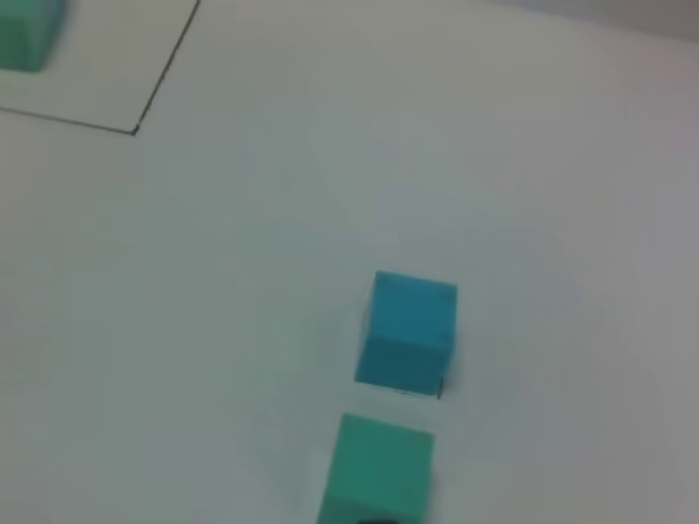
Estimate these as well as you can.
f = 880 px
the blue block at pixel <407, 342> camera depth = 405 millimetres.
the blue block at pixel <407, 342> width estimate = 42 millimetres.
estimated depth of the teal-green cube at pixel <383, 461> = 362 millimetres.
